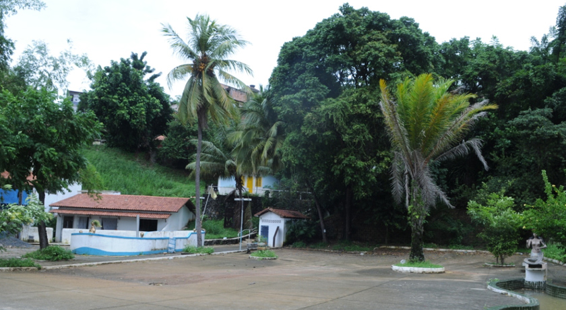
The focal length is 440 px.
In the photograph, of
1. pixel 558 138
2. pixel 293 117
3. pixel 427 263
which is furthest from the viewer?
pixel 293 117

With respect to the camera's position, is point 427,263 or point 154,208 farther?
point 154,208

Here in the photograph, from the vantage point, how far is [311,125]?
78.1 feet

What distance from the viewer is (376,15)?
2617 centimetres

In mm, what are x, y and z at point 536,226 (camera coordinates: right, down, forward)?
(7210, 2039, 12562)

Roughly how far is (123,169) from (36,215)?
109 feet

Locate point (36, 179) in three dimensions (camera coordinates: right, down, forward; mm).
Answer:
(-9218, 918, 16500)

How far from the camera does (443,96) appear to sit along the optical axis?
15.5 metres

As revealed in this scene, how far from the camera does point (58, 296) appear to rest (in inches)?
359

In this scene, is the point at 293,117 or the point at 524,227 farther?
the point at 293,117

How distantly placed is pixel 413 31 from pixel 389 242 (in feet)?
43.3

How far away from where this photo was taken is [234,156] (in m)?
32.3

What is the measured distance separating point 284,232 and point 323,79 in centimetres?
1055

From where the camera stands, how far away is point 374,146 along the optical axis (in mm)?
24656

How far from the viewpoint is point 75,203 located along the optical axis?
30562mm

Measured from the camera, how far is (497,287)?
1107 cm

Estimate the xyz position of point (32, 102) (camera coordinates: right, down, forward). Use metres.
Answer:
(-8.80, -1.83, 15.50)

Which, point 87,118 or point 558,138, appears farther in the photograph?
point 558,138

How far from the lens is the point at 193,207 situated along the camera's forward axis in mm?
34125

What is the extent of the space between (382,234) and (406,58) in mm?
11306

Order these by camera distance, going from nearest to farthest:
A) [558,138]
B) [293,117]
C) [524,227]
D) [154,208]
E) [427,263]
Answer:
[524,227], [427,263], [558,138], [293,117], [154,208]

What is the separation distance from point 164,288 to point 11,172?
317 inches

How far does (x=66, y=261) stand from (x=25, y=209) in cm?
478
